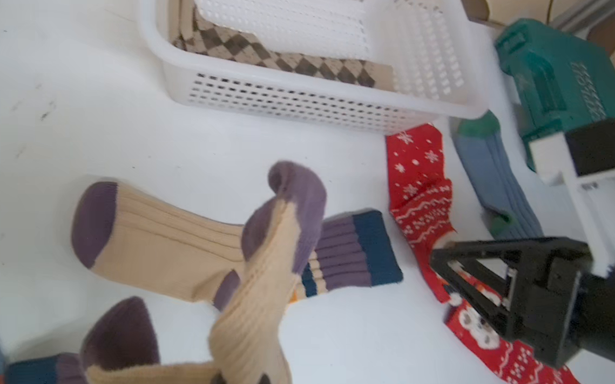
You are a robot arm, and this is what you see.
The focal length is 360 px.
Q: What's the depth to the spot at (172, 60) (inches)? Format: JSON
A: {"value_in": 9.9}
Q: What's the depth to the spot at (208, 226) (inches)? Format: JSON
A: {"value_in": 12.8}
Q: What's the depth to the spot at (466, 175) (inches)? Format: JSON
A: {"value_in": 20.2}
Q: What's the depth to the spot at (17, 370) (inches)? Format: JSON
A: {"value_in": 8.6}
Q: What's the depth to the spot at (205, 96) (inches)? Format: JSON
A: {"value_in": 13.1}
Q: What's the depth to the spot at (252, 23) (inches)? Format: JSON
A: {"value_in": 17.3}
